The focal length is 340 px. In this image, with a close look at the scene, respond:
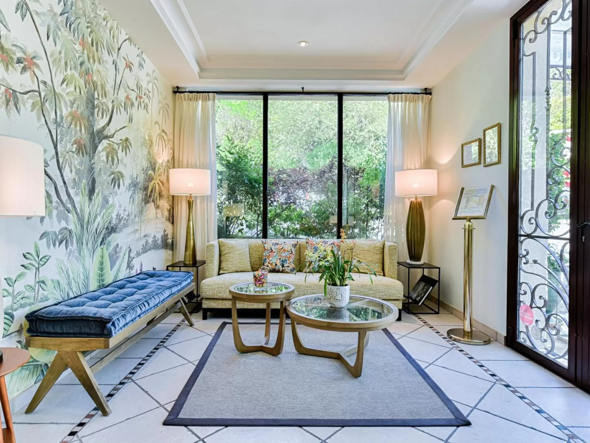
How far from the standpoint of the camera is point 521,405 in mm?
2055

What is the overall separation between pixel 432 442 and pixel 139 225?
125 inches

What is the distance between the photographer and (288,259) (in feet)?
13.7

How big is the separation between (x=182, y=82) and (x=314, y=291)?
10.6 ft

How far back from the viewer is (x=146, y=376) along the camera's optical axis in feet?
7.81

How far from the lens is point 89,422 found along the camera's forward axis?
1.83m

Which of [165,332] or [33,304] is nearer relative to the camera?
[33,304]

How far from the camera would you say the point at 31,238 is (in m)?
2.08

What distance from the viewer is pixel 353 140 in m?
4.80

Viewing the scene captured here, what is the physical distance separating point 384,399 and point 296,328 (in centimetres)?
101

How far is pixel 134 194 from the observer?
344cm

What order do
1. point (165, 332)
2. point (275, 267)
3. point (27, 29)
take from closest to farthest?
point (27, 29) → point (165, 332) → point (275, 267)

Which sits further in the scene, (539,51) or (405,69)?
(405,69)

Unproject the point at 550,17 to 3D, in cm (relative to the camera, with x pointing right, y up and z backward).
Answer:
(195, 156, -262)

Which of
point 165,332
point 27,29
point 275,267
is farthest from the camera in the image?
point 275,267

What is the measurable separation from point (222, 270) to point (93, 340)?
2.22 meters

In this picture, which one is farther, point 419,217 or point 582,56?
point 419,217

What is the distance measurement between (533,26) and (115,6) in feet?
11.3

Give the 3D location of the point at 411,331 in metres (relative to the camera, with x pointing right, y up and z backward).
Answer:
(1.16, -1.09, -3.39)

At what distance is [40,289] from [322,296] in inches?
79.8

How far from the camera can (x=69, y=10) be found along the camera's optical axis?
95.0 inches

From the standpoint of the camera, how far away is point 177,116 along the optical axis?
4634 millimetres

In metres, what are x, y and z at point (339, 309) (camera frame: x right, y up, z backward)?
(0.33, -0.66, -2.56)
